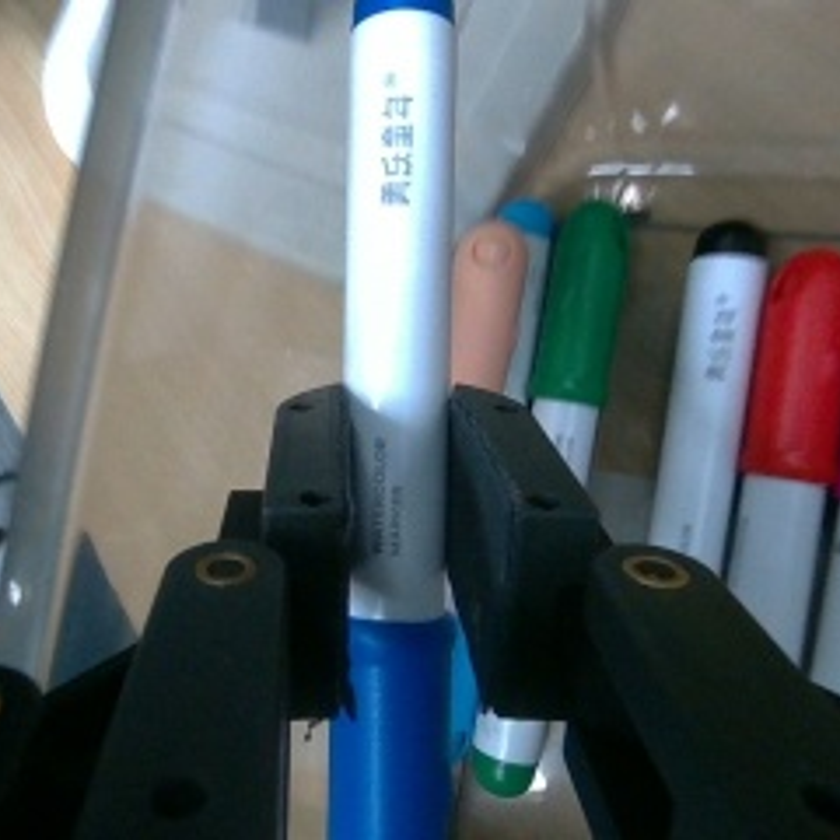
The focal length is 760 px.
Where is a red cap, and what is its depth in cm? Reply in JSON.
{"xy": [813, 299], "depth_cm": 15.1}
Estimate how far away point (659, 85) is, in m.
0.185
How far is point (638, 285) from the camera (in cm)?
18.3
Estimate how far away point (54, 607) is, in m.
0.250
